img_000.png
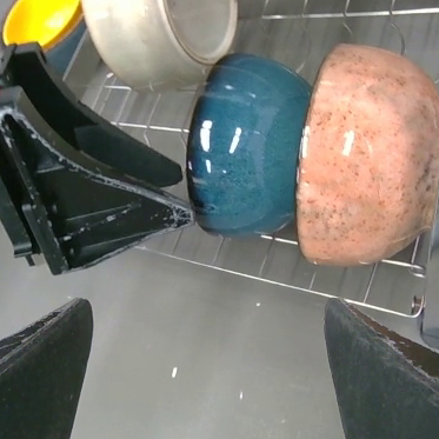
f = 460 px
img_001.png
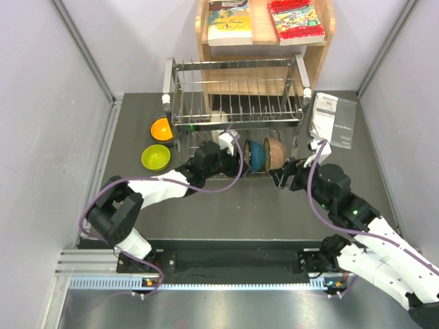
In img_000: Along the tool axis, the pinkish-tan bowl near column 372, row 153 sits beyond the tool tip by 90mm.
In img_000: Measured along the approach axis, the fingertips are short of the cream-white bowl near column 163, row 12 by 256mm.
